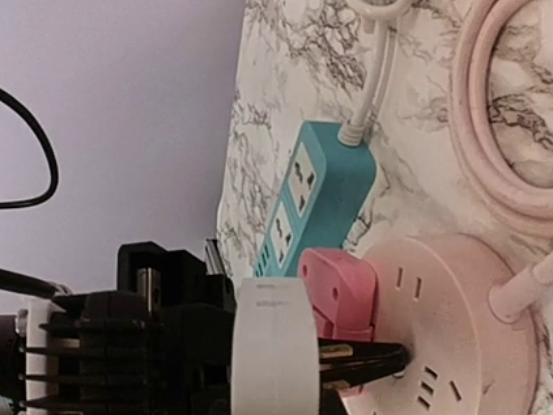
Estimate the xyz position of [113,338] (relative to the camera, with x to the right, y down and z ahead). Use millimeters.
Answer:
(-51, 41, 131)

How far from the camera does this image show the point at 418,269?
0.520 ft

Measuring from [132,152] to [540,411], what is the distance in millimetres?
624

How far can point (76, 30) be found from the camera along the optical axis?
0.556 metres

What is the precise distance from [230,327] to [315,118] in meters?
0.210

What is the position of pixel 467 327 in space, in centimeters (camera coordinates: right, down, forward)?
(6.0, 3.8, 13.1)

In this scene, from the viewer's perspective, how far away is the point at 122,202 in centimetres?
68.6

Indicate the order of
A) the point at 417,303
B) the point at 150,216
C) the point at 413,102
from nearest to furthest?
the point at 417,303
the point at 413,102
the point at 150,216

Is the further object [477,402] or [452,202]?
[452,202]

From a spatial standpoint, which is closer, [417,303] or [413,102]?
[417,303]

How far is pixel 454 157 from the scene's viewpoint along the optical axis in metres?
0.183

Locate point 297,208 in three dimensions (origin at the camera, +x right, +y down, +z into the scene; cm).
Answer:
(1.3, 0.1, 27.3)

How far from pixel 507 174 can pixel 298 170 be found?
0.147 metres

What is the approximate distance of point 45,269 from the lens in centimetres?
72.5

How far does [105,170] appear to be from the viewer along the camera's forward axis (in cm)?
65.4

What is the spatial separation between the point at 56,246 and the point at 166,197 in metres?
0.217

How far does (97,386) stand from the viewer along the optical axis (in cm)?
12.9

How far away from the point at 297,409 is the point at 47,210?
696 millimetres

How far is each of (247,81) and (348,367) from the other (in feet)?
1.401

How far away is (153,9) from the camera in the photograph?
22.39 inches

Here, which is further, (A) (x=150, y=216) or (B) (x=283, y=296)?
(A) (x=150, y=216)

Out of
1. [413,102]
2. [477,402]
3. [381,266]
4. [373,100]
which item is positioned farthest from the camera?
[373,100]

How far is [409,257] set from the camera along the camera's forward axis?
16.5cm
